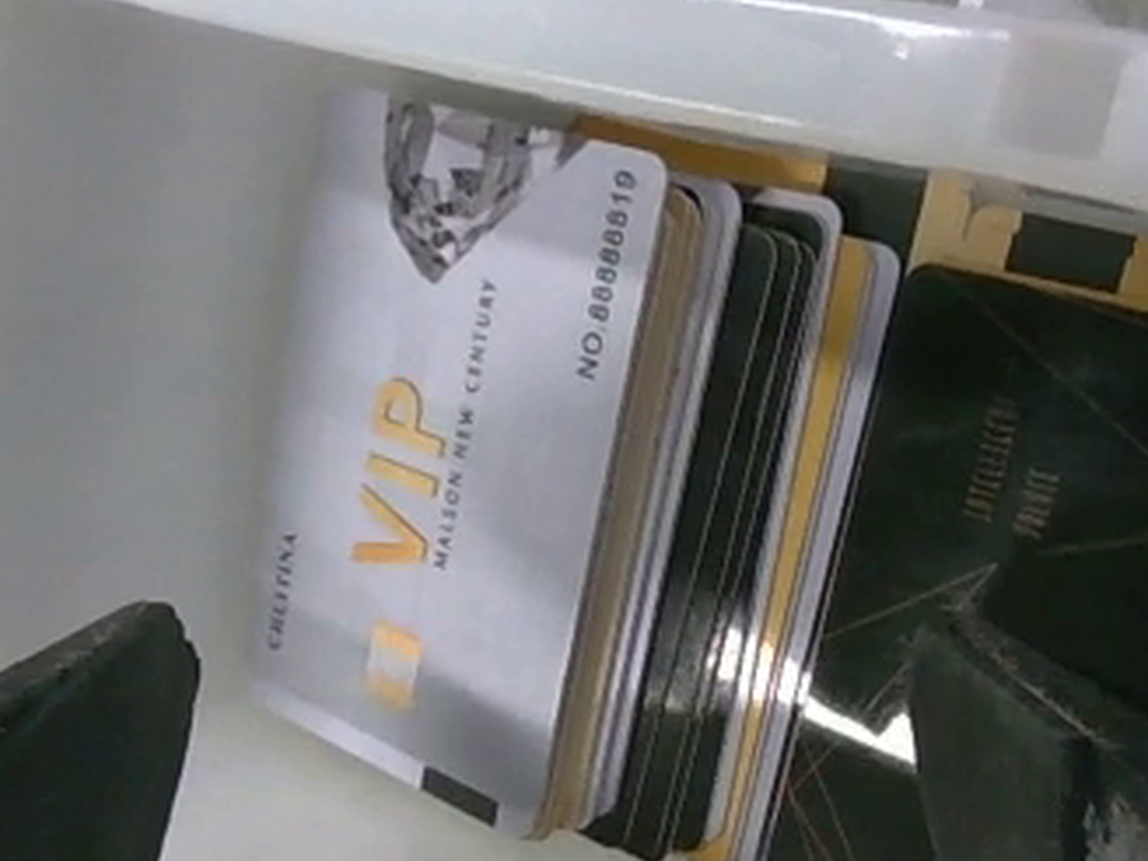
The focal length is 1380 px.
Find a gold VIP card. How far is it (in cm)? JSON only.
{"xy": [477, 250], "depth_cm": 17.2}
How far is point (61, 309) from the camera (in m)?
0.16
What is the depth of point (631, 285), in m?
0.16
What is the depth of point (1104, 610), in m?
0.15
